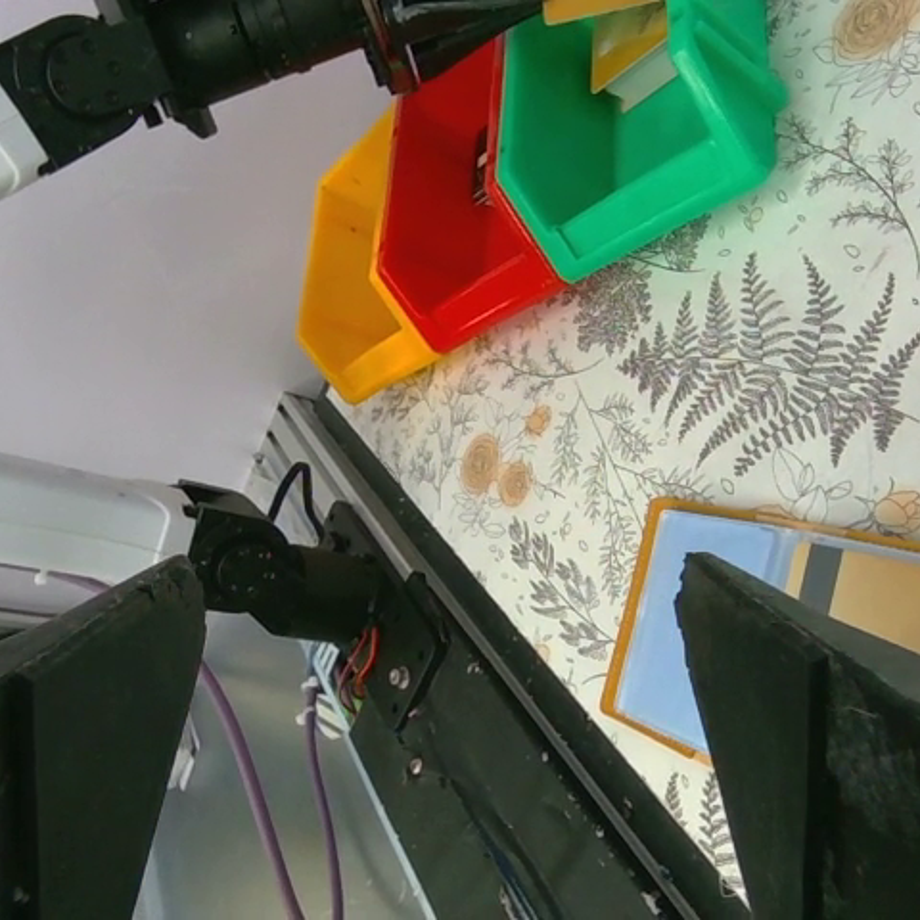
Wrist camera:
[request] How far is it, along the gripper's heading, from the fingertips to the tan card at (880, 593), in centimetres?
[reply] 6.7
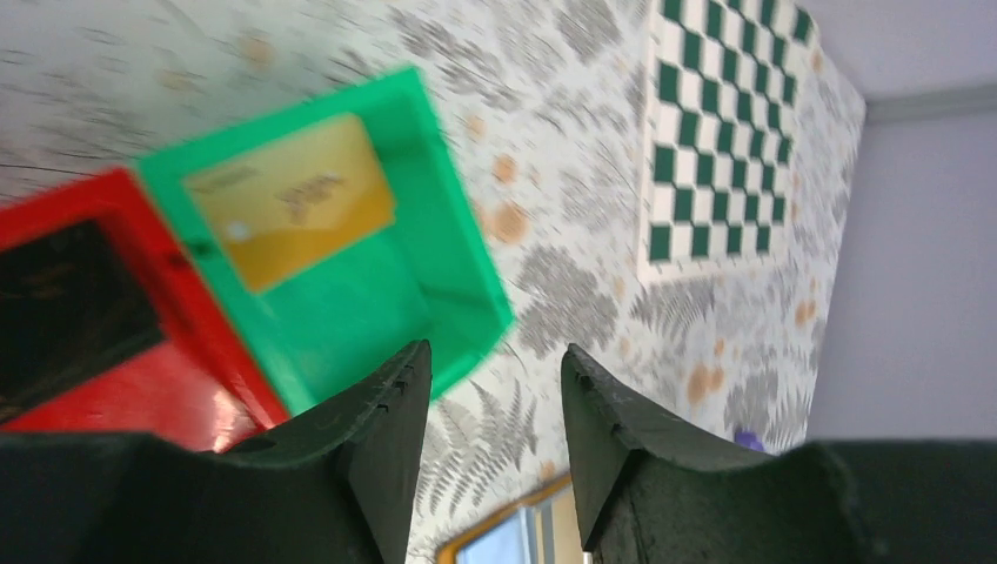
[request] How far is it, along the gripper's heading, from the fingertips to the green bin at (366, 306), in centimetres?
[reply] 10.5
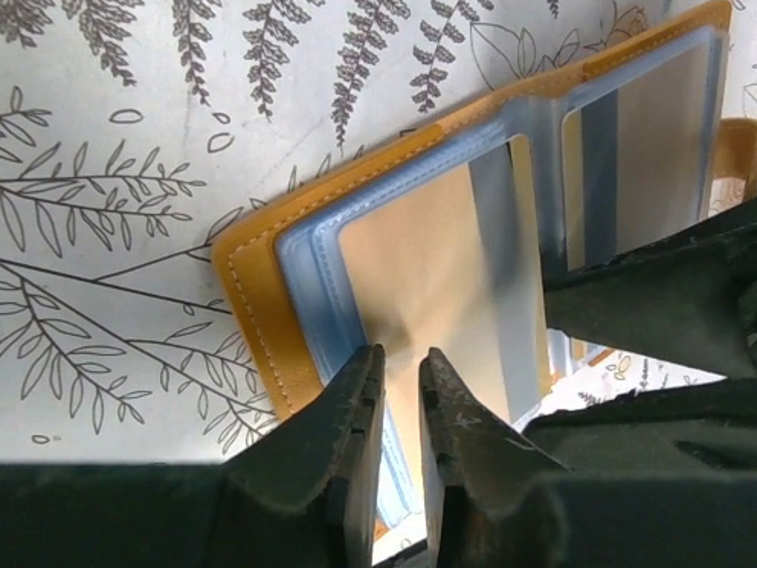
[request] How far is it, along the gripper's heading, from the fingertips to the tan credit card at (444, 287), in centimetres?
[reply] 1.7
